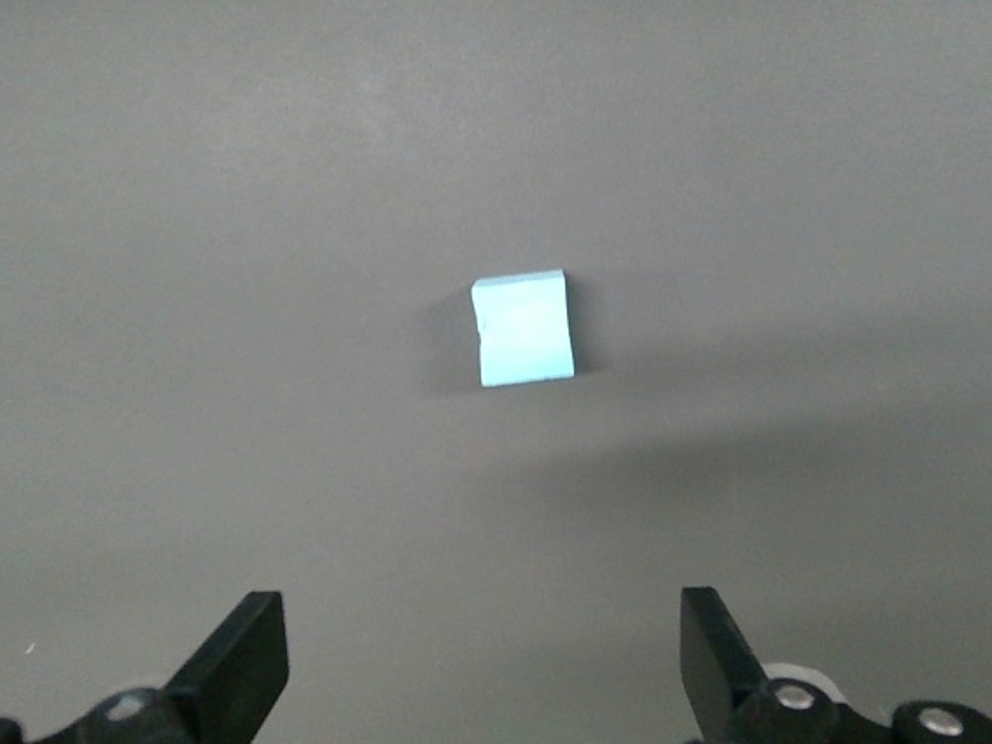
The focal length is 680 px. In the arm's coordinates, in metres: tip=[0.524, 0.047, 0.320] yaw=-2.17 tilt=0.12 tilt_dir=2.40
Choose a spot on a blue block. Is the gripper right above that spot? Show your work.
Blue block: pixel (520, 308)
Where the gripper would land: (522, 369)
Error right in the image ~ 0.001 m
Error up in the image ~ 0.049 m
Image right, in the arm's axes = (cos(yaw), sin(yaw)) = (cos(-2.17), sin(-2.17)) = (-0.564, -0.826)
Image up, in the arm's axes = (-sin(yaw), cos(yaw)) = (0.826, -0.564)
Move = error right * image right + error up * image up = 0.001 * (-0.564, -0.826) + 0.049 * (0.826, -0.564) = (0.040, -0.028) m
New position = tip + move = (0.524, 0.047) + (0.040, -0.028) = (0.564, 0.019) m
Distance to move = sqrt(0.040**2 + (-0.028)**2) = 0.049 m
Lined up (within 0.02 m)? 0.049 >= 0.02, so no
